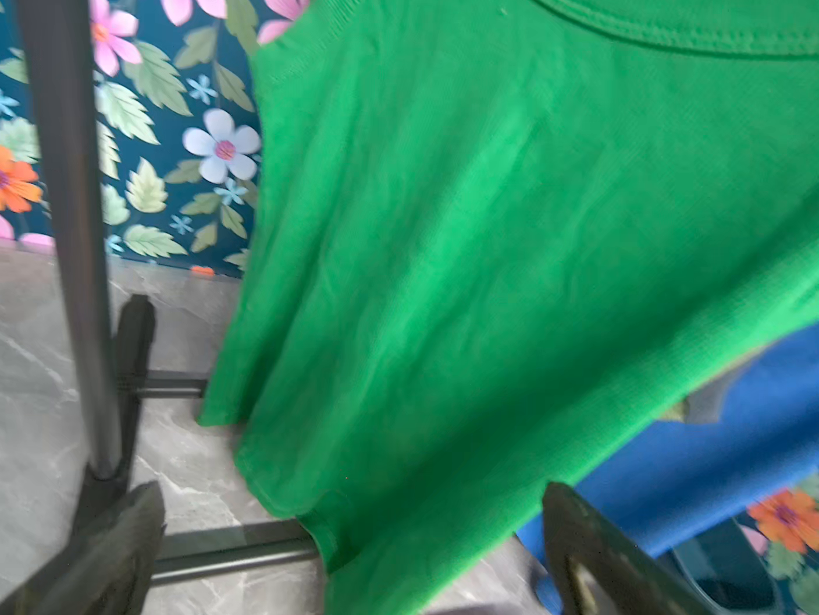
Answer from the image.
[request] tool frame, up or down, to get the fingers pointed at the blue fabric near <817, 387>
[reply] Down
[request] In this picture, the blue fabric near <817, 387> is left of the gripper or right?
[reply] right
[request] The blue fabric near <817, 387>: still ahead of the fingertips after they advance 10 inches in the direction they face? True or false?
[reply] False
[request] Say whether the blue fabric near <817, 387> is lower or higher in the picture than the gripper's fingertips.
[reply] Higher
